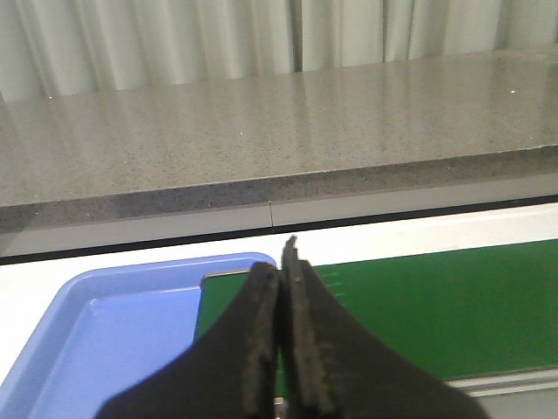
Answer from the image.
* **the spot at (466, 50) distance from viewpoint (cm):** 119.0
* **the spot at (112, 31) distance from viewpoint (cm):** 106.1
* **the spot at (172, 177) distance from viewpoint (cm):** 62.3
